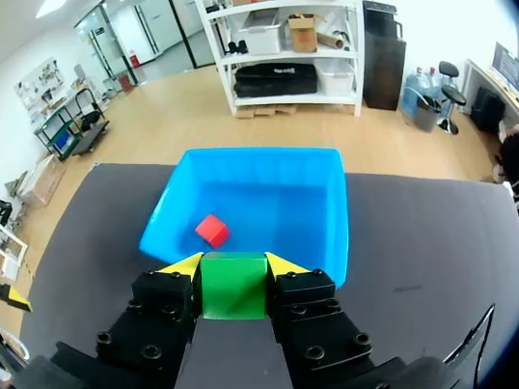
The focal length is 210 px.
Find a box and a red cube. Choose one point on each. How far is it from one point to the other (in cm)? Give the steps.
Box: pixel (261, 162), depth ≈ 28.5 cm
Red cube: pixel (213, 232), depth ≈ 25.5 cm
Offset across the image ≈ 11.2 cm
Depth offset = 28.5 - 25.5 = 3.0 cm
Distance = √(offset across the image² + depth offset²) = √(11.2² + 3.0²) = 11.6 cm
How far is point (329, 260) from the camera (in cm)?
20.2
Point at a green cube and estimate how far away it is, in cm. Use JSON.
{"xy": [233, 286], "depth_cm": 8.9}
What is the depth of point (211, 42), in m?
1.302
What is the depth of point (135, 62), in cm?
307.9
